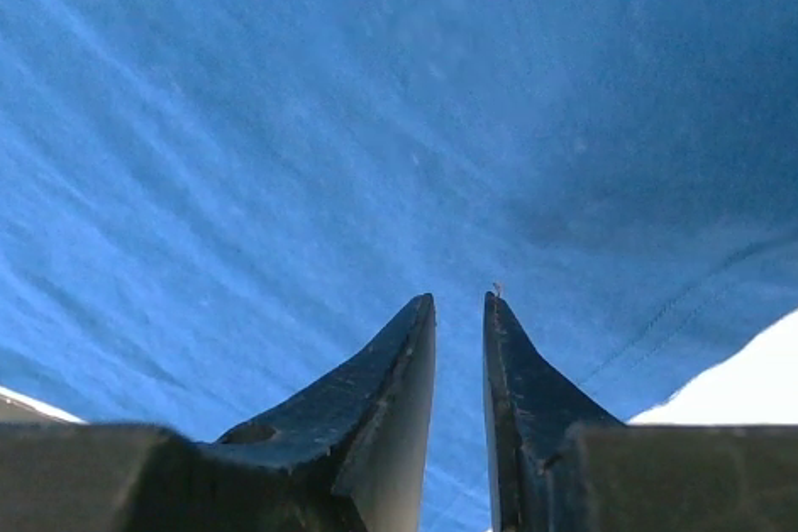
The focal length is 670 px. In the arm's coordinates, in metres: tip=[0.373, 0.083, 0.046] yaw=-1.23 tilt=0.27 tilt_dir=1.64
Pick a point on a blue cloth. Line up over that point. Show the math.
Blue cloth: pixel (270, 80)
Going straight down, the gripper lands at: (494, 212)
Error right in the image ≈ -0.055 m
Error up in the image ≈ 0.031 m
Image right, in the arm's axes = (cos(yaw), sin(yaw)) = (cos(-1.23), sin(-1.23)) = (0.334, -0.942)
Image up, in the arm's axes = (-sin(yaw), cos(yaw)) = (0.942, 0.334)
Move = error right * image right + error up * image up = -0.055 * (0.334, -0.942) + 0.031 * (0.942, 0.334) = (0.011, 0.062) m
Goal = tip + move = (0.373, 0.083) + (0.011, 0.062) = (0.384, 0.145) m
Distance to move = sqrt(0.011^2 + 0.062^2) = 0.063 m
Lined up before moving (within 0.02 m)? 0.063 >= 0.02, so no
